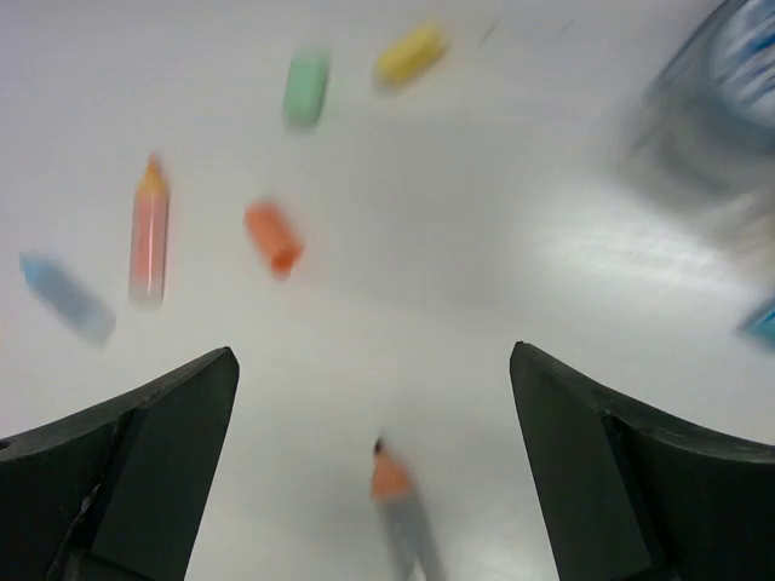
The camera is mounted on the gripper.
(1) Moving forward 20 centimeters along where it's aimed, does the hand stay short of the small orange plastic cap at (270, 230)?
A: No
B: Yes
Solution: A
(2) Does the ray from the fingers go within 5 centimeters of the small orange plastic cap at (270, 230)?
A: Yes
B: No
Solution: B
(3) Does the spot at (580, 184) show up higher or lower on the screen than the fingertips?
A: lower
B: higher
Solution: B
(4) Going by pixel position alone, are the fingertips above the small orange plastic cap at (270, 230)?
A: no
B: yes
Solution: A
